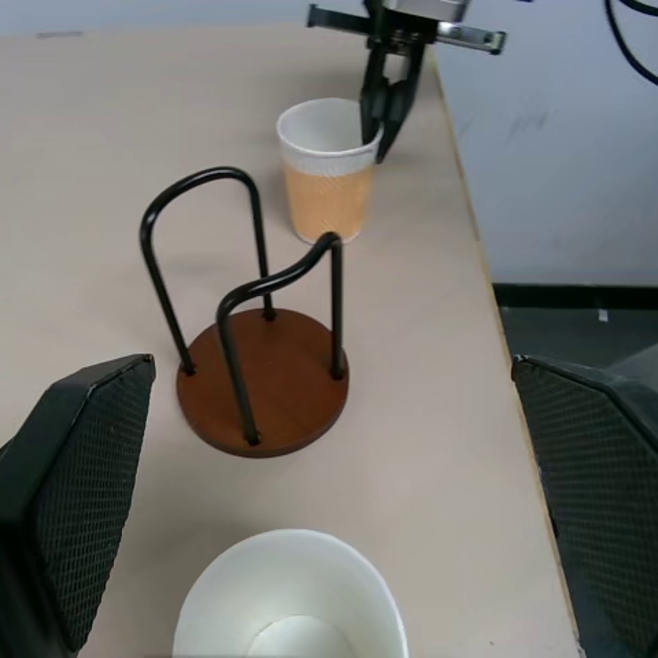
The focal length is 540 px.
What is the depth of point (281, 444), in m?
0.284
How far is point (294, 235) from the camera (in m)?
0.400
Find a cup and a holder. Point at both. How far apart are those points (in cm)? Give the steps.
Cup: pixel (328, 163), depth ≈ 34.3 cm
Holder: pixel (277, 363), depth ≈ 31.6 cm
Offset across the image ≈ 13.0 cm
Depth offset = 34.3 - 31.6 = 2.7 cm
Distance = √(offset across the image² + depth offset²) = √(13.0² + 2.7²) = 13.3 cm
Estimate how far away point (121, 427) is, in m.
0.086
